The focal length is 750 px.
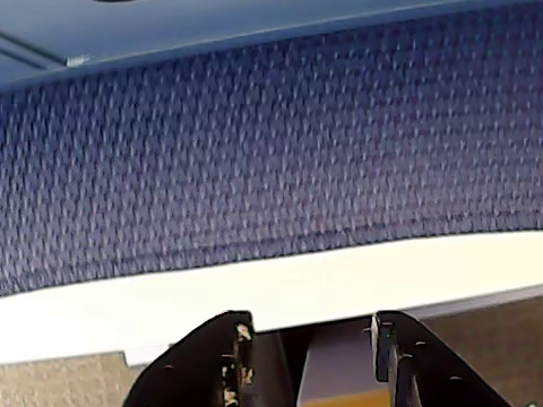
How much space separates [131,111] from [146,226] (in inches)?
2.12

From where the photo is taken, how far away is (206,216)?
13.57 inches

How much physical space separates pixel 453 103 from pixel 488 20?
1.59 inches

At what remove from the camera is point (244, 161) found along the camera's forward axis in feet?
1.12

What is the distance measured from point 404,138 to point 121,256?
14.2cm

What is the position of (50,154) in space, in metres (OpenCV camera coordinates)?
(-0.103, -0.023, 0.346)

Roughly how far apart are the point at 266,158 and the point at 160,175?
50 millimetres

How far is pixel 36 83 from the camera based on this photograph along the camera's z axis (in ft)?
1.12

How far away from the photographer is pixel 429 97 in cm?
33.1

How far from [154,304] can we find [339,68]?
14.6cm

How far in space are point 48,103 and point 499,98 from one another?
0.681ft

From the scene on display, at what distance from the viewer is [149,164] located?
344 mm

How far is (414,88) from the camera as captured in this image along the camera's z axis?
0.33m

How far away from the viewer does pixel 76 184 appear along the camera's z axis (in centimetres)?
34.7

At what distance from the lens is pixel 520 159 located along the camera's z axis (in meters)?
0.33

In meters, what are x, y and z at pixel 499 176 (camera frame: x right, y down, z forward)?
(0.104, -0.012, 0.333)

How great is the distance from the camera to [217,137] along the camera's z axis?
34.0 centimetres

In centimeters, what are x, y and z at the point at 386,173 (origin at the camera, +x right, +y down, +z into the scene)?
(5.2, -1.4, 33.7)
